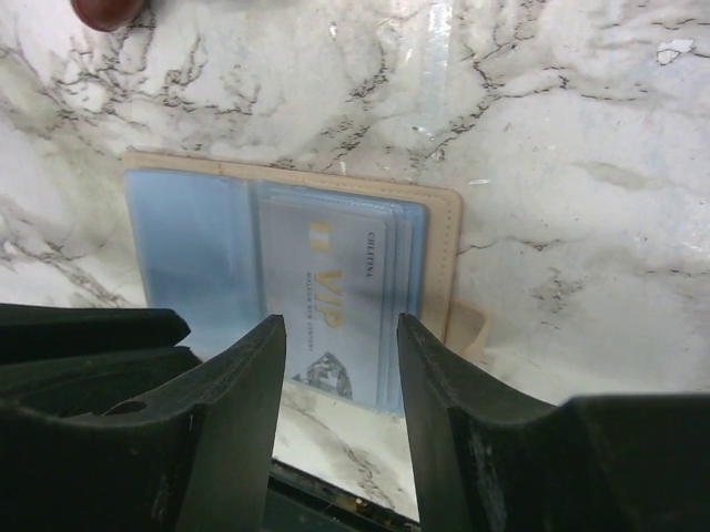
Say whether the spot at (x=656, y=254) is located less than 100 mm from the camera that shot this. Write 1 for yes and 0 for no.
0
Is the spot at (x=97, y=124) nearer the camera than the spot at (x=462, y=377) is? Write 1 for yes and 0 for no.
0
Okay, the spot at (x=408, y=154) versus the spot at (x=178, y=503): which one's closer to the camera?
The spot at (x=178, y=503)
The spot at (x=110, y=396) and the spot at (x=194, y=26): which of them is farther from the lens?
The spot at (x=194, y=26)
